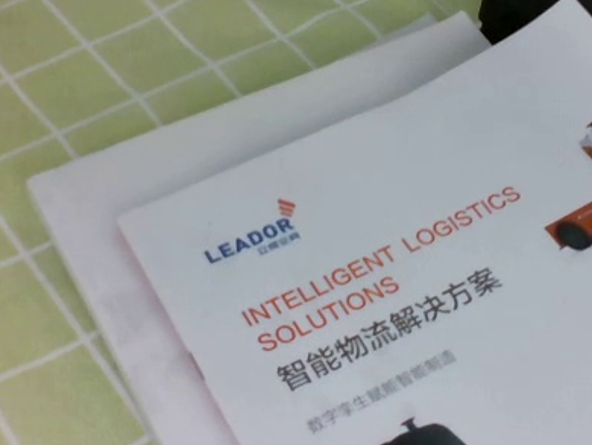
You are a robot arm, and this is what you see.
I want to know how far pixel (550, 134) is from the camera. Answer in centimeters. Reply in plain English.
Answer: About 37.5 centimetres.
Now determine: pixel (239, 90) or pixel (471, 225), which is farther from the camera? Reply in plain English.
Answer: Pixel (239, 90) is further away.
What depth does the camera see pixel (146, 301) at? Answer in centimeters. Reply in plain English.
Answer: Roughly 33.5 centimetres.
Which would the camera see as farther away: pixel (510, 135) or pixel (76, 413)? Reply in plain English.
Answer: Farther: pixel (510, 135)
